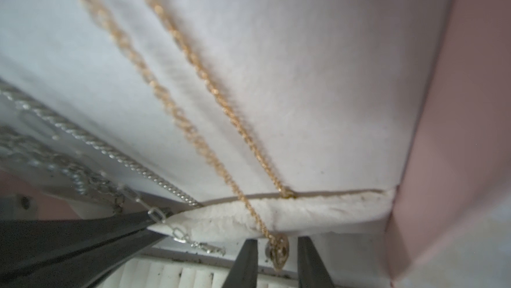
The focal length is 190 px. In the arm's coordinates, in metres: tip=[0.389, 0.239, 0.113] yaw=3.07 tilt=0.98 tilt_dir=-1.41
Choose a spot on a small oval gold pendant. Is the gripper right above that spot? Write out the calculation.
Small oval gold pendant: at (279, 250)
Spot straight below the gripper: (278, 241)
Gap right in the image ~ 0.000 m
Gap up in the image ~ -0.004 m
Image right, in the arm's axes = (cos(yaw), sin(yaw)) = (cos(3.07), sin(3.07)) = (-0.997, 0.072)
Image up, in the arm's axes = (-sin(yaw), cos(yaw)) = (-0.072, -0.997)
Move = gap right * image right + gap up * image up = 0.000 * (-0.997, 0.072) + (-0.004) * (-0.072, -0.997) = (0.000, 0.004) m
Goal = tip + move = (0.389, 0.239) + (0.000, 0.004) = (0.389, 0.243) m
Length of the move = sqrt(0.000**2 + 0.004**2) = 0.004 m
Lined up (within 0.02 m)? 0.004 < 0.02, so yes
